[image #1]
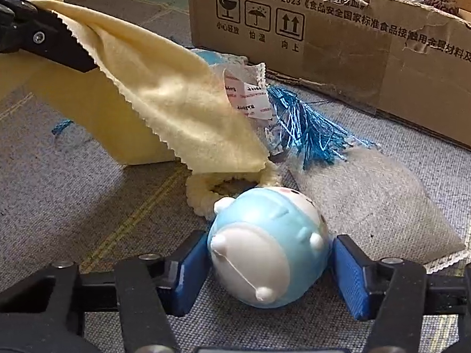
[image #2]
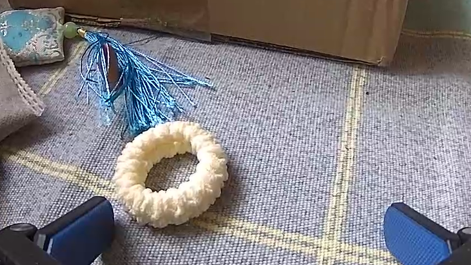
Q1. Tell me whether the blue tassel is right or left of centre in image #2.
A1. left

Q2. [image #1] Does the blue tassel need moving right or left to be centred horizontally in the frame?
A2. left

